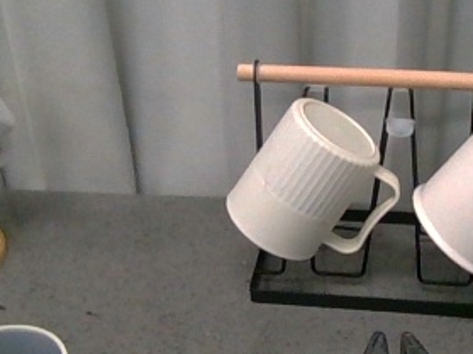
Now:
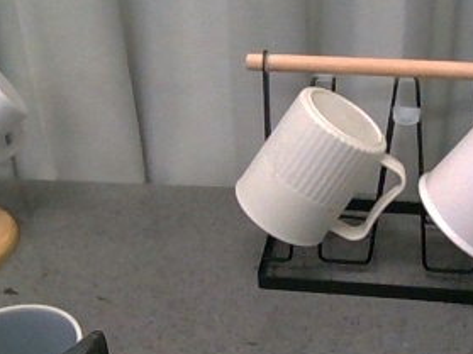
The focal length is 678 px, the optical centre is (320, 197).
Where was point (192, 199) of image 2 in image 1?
[183, 209]
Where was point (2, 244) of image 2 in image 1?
out of view
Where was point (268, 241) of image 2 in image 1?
[260, 254]
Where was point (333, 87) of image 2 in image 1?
[325, 97]
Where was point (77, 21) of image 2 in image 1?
[65, 30]
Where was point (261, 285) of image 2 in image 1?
[254, 299]
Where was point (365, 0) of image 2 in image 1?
[358, 8]
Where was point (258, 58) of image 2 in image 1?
[249, 68]
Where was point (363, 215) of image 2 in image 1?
[357, 227]
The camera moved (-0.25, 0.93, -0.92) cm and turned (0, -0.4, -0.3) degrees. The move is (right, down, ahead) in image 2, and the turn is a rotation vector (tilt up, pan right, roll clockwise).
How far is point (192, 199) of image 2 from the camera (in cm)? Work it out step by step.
Same point in image 1: (183, 209)
Lens distortion: small
Corrected for the turn = (183, 209) rotated by (0, 0.4, 0.3) degrees = (188, 208)
Shift in y = 208 - 199 = 9 px, too small to triangulate
Depth by eye ≈ 68.5 cm
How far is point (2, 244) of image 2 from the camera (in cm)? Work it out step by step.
Same point in image 1: out of view, so can't triangulate
Depth by eye ≈ 59.8 cm
